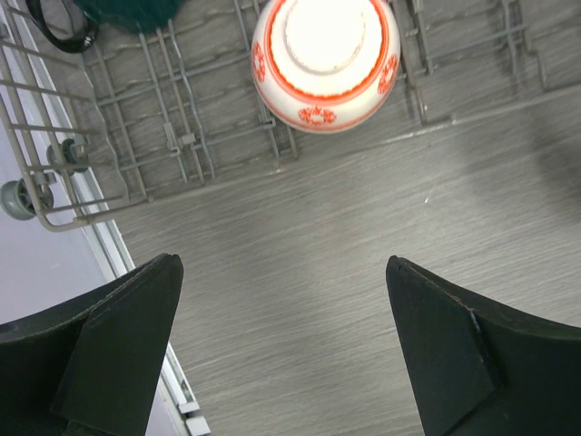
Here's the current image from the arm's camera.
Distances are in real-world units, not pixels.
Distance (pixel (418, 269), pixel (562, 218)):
23 cm.
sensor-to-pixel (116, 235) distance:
34 cm.
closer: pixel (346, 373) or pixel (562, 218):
Pixel (562, 218).
